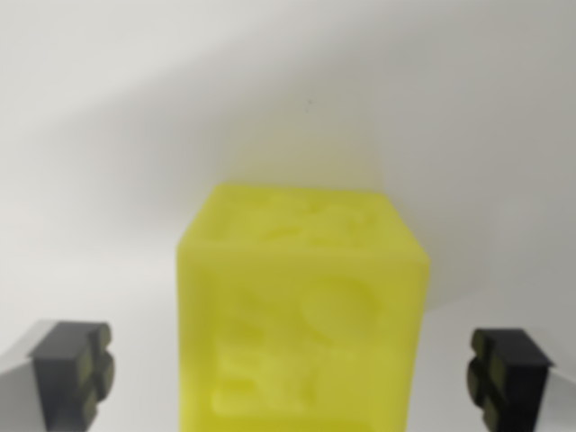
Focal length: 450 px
**How far off is the spot at pixel (307, 152) from whoever took this picture? (in inches)**
5.4 inches

**Estimate how far from the lens the spot at pixel (68, 165) is. (in inches)**
5.5 inches

**Need depth of the spot at pixel (376, 46) from the camera. (in inches)**
5.1 inches

**If I drew a straight line from the spot at pixel (106, 159) to the spot at pixel (63, 207), how long would it be? (in inches)**
0.9 inches

**I need to know if the spot at pixel (356, 307) is closer than 4.7 inches to the camera. Answer yes or no.**
yes

**What's the camera depth reading for the spot at pixel (63, 207)? (in inches)**
5.7 inches

